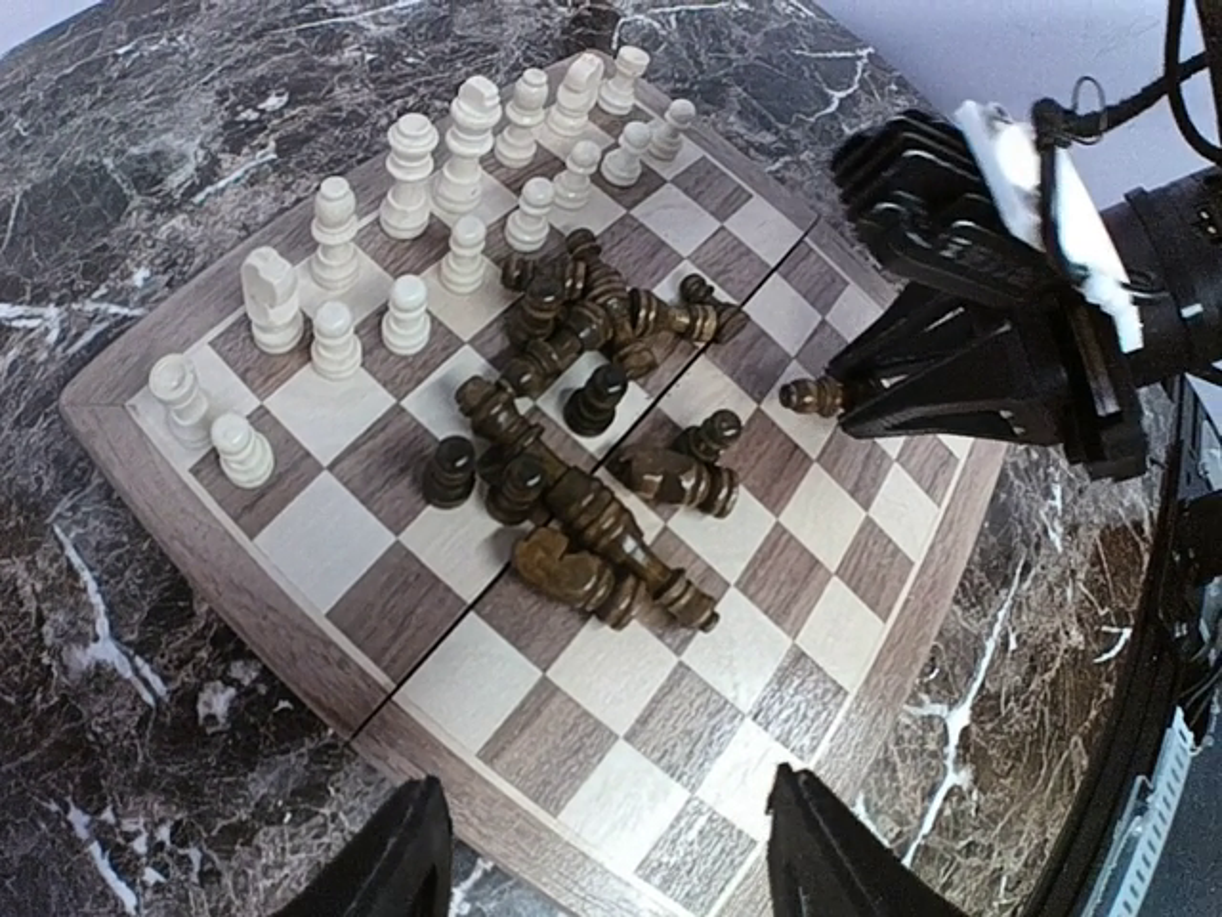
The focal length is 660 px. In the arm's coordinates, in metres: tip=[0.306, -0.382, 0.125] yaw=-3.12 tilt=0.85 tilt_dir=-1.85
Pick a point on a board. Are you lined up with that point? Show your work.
Board: at (604, 759)
Going straight down, the gripper lands at: (511, 767)
Gap right in the image ≈ 0.027 m
Gap up in the image ≈ 0.001 m
Image right, in the arm's axes = (cos(yaw), sin(yaw)) = (cos(-3.12), sin(-3.12)) = (-1.000, -0.022)
Image up, in the arm's axes = (-sin(yaw), cos(yaw)) = (0.022, -1.000)
Move = gap right × image right + gap up × image up = 0.027 × (-1.000, -0.022) + 0.001 × (0.022, -1.000) = (-0.027, -0.002) m
Target = tip + move = (0.306, -0.382) + (-0.027, -0.002) = (0.279, -0.384) m
Length of the move = √((-0.027)² + (-0.002)²) = 0.027 m
Lined up (within 0.02 m)? 0.027 ≥ 0.02, so no
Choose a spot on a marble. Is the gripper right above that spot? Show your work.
Marble: at (172, 784)
Going straight down, the gripper lands at: (511, 767)
Gap right in the image ≈ -0.103 m
Gap up in the image ≈ -0.017 m
Image right, in the arm's axes = (cos(yaw), sin(yaw)) = (cos(-3.12), sin(-3.12)) = (-1.000, -0.022)
Image up, in the arm's axes = (-sin(yaw), cos(yaw)) = (0.022, -1.000)
Move = gap right × image right + gap up × image up = -0.103 × (-1.000, -0.022) + (-0.017) × (0.022, -1.000) = (0.103, 0.019) m
Target = tip + move = (0.306, -0.382) + (0.103, 0.019) = (0.409, -0.363) m
Length of the move = √(0.103² + 0.019²) = 0.105 m
Lined up (within 0.02 m)? 0.105 ≥ 0.02, so no
